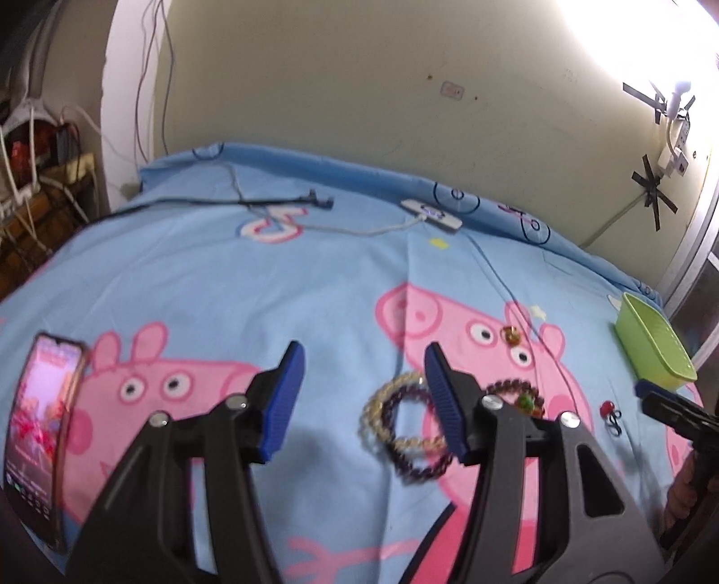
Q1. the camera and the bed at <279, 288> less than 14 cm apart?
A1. No.

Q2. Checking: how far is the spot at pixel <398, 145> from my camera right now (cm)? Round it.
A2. 40 cm.

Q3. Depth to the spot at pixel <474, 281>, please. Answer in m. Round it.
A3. 0.30 m.

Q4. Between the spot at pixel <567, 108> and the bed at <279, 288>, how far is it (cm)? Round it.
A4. 51 cm.

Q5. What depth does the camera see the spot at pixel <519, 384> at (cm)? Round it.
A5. 19 cm.

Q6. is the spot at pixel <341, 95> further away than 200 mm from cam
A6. Yes.

